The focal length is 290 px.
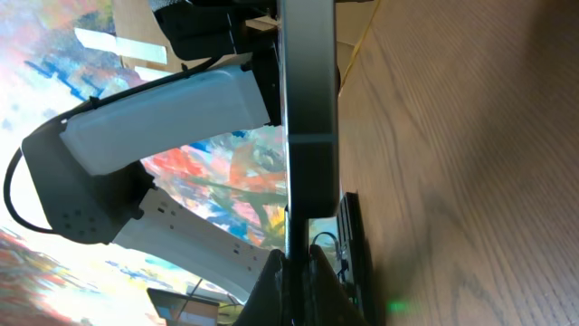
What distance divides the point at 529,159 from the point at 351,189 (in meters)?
0.375

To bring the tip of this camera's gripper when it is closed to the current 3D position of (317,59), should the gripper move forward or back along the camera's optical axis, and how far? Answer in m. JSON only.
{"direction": "back", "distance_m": 0.030}

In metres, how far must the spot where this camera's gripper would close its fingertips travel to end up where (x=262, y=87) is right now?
0.173

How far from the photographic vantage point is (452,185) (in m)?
0.314

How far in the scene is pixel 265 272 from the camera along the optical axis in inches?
3.06

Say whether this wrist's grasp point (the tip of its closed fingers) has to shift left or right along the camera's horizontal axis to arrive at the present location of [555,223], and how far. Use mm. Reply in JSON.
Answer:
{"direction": "right", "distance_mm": 190}

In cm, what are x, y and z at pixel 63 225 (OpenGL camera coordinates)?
(-22.0, -6.3, -28.6)

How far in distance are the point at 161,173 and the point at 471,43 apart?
3.556 ft

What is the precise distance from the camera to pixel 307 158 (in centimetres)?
7.0

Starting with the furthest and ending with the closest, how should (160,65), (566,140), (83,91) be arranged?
(83,91) > (160,65) > (566,140)

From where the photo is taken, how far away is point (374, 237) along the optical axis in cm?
46.3

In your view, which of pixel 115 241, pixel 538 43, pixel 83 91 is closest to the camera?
pixel 538 43

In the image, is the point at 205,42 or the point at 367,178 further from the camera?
the point at 367,178

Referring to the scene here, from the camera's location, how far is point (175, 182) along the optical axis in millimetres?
1169

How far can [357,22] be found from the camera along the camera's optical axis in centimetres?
70.0

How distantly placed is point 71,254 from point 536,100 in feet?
6.870

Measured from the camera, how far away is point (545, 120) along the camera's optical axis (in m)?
0.227

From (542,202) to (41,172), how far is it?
0.417 m

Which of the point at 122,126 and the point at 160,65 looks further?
the point at 160,65

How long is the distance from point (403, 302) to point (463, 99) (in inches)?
9.81

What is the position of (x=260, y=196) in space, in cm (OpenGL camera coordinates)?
(-10.8, -14.0, -118.6)

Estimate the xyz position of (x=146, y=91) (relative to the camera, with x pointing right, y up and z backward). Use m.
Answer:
(-0.125, 0.062, -0.258)

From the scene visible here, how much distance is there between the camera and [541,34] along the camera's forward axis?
24.5 cm

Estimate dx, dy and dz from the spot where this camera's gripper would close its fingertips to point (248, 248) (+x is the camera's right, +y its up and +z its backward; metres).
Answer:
(-0.050, -0.079, -0.286)

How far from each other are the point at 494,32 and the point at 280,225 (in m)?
1.114

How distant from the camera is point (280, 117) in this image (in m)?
0.246

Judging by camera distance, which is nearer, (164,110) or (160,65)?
(164,110)
